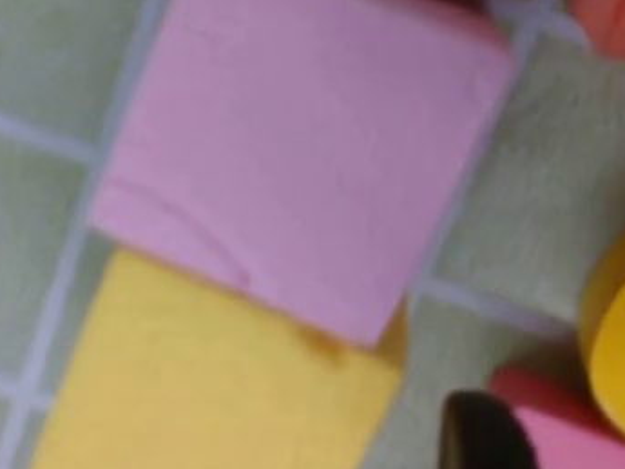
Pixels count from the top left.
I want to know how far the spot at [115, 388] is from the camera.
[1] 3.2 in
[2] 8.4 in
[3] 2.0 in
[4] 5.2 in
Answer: 4
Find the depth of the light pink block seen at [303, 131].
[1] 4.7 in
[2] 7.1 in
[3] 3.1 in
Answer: 1
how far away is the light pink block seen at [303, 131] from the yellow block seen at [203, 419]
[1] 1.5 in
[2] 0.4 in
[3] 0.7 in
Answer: 1
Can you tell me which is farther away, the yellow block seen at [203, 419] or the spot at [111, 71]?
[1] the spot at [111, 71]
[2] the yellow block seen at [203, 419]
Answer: 1
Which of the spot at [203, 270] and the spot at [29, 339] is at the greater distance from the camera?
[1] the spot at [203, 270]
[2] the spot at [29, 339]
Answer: 2
